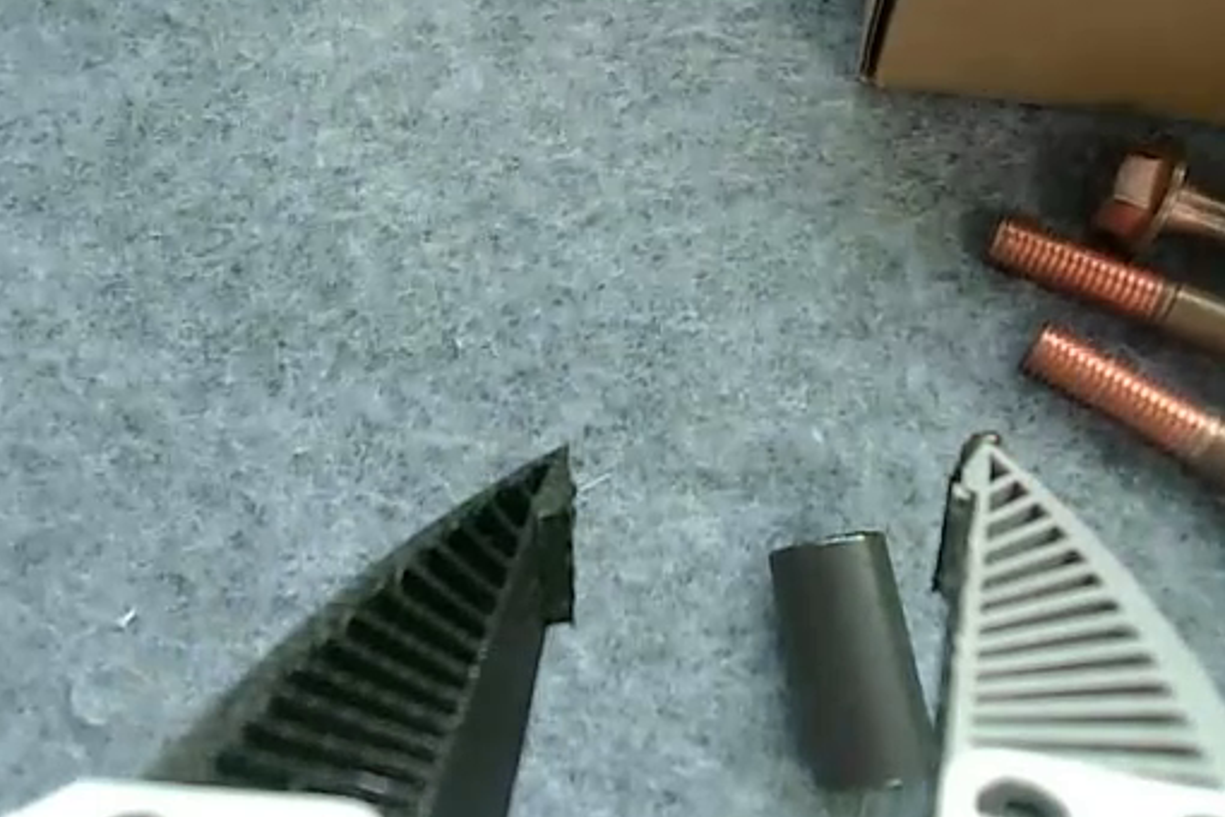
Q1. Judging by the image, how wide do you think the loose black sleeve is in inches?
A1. 0.7 inches

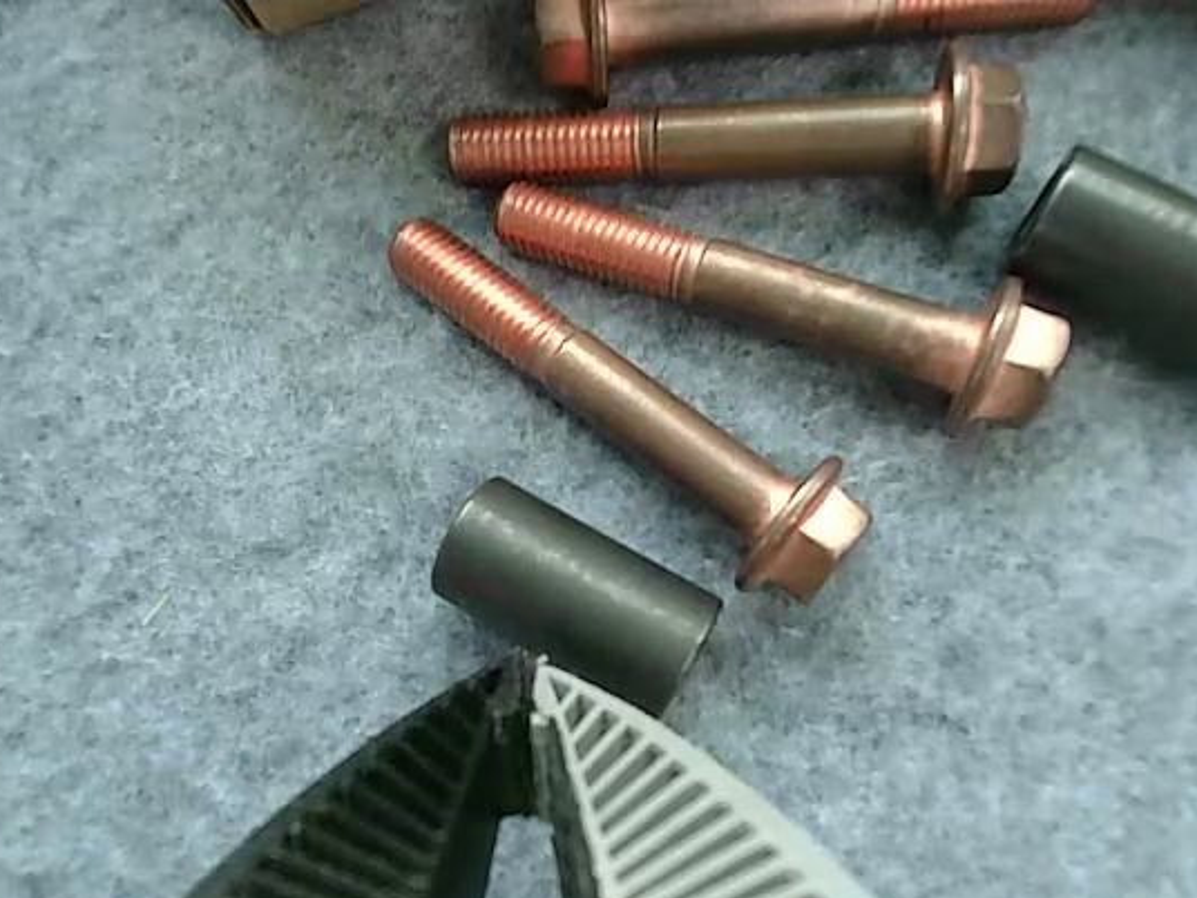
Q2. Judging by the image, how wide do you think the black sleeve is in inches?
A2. 0.7 inches

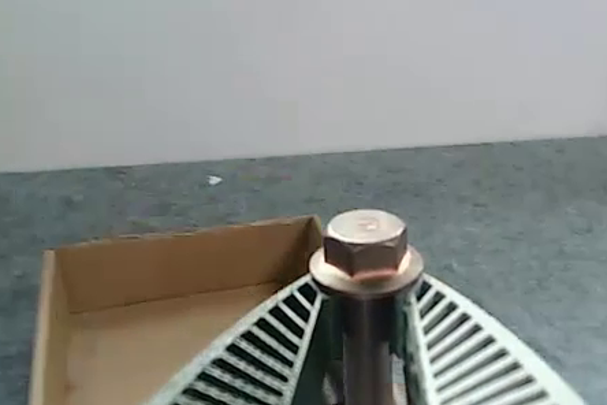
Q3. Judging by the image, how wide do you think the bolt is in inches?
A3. 0.6 inches

